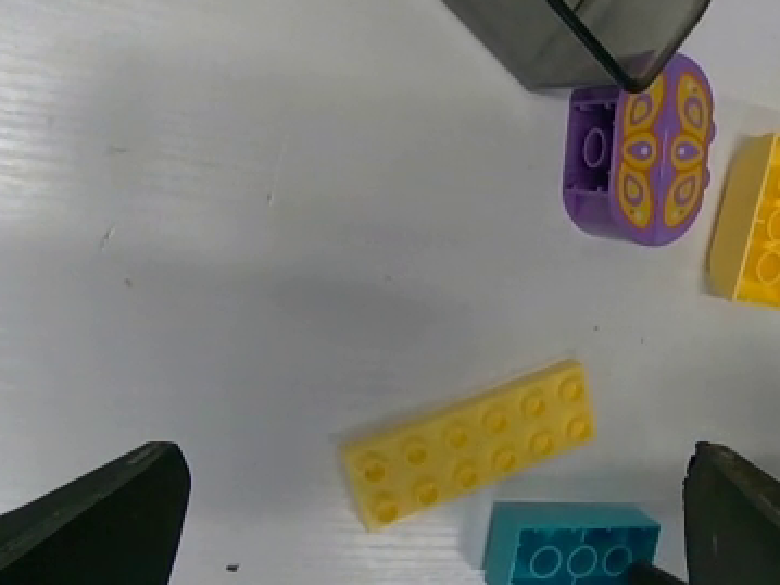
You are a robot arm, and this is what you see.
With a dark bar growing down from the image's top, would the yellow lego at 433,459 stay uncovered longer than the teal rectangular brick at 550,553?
No
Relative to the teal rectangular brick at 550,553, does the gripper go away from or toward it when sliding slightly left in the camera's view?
Away from
